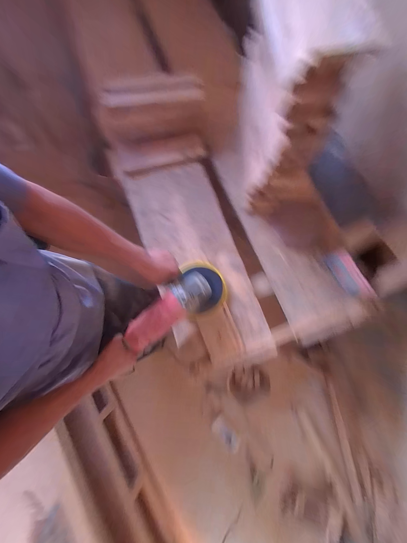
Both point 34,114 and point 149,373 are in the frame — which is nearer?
point 149,373

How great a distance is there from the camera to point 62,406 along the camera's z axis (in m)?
0.333

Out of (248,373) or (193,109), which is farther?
(248,373)

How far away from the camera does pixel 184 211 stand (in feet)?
2.205

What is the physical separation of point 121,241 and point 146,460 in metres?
1.403

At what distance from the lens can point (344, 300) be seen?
533 millimetres

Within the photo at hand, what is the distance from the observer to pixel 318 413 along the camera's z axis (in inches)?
46.45

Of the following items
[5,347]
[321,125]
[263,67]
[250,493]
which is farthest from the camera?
[250,493]

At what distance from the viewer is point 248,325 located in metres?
0.568

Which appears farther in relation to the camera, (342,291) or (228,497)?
(228,497)

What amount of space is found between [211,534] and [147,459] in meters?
0.577

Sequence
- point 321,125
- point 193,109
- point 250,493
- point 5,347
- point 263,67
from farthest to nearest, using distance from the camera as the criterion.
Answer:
point 250,493, point 193,109, point 263,67, point 321,125, point 5,347

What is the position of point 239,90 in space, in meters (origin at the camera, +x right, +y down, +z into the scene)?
(0.150, -0.748, 0.723)

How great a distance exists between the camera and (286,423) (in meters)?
1.074

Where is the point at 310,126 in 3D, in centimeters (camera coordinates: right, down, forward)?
(23.3, -31.7, 38.1)

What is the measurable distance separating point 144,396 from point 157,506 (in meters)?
0.552

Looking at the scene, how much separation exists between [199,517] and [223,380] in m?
0.791

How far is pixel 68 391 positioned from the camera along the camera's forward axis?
0.350 meters

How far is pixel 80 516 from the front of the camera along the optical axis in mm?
681

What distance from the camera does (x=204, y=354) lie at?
22.21 inches

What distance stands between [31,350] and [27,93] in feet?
6.815

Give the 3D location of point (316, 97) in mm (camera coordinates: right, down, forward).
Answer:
(213, -328, 329)

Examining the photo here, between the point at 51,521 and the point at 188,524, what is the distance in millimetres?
857
